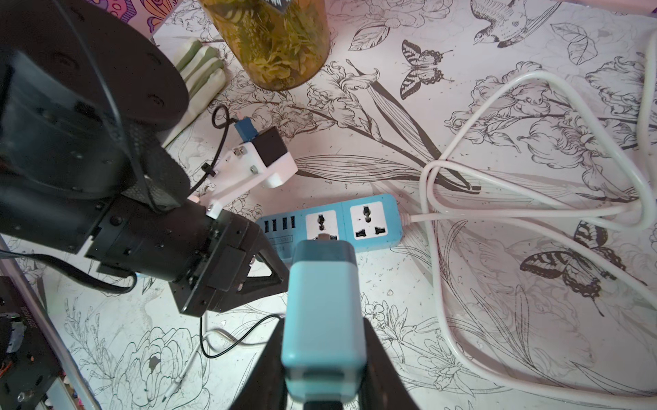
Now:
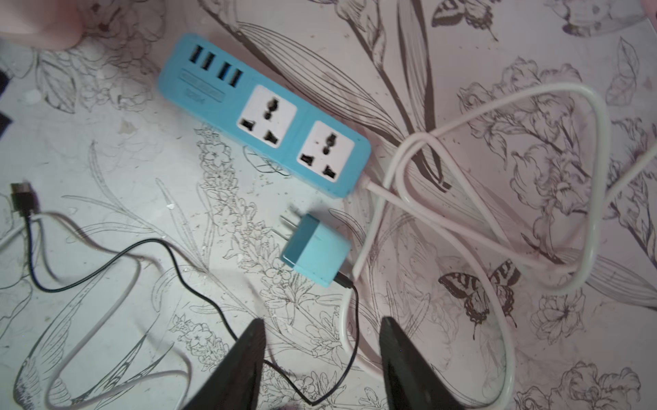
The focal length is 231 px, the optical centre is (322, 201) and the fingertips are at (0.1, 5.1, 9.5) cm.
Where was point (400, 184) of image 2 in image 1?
[436, 204]
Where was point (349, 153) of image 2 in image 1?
[383, 209]
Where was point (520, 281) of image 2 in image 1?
[610, 235]
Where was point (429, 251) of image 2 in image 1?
[494, 246]
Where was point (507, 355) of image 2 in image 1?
out of view
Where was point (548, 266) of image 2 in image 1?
[626, 206]
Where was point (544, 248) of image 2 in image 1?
[612, 195]
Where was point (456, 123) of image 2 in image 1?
[455, 143]
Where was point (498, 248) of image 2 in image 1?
[562, 213]
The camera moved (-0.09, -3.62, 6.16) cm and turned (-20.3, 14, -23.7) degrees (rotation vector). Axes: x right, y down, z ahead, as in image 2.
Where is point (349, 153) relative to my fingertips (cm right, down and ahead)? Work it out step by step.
Same point in image 1: (383, 209)
Lens distortion: small, but non-square pixels can throw off triangulation
Depth ≈ 17.7 cm
Right of the camera ≈ 2.1 cm
Down from the camera ≈ -3.4 cm
Offset = (right, down, depth) − fingertips = (2.1, -3.4, 17.7) − (0.1, 5.1, 9.5) = (2.0, -8.5, 8.2) cm
Between the fingers? no
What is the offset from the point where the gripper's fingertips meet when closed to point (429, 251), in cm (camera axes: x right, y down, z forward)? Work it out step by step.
Same point in image 1: (494, 246)
Lens distortion: small
With the camera's turn undone = (494, 246) rotated by (20.3, -14, 23.7) degrees = (403, 209)
Parallax in y = 209 − 251 = -42 px
Pixels from centre = 209 − 201 = 8 px
Depth = (focal length × move down − pixels from centre × move ahead) ÷ parallax = (231 × (-3.62) − 8 × 6.16) ÷ (-42) = (-836.22 − 49.28) ÷ (-42) = -885.5 ÷ (-42) = 21.1 cm
Right of the camera ≈ 9.8 cm
Down from the camera ≈ 4.3 cm
Offset = (right, down, depth) − fingertips = (9.8, 4.3, 21.1) − (0.1, 5.1, 9.5) = (9.7, -0.8, 11.6) cm
Between the fingers? no
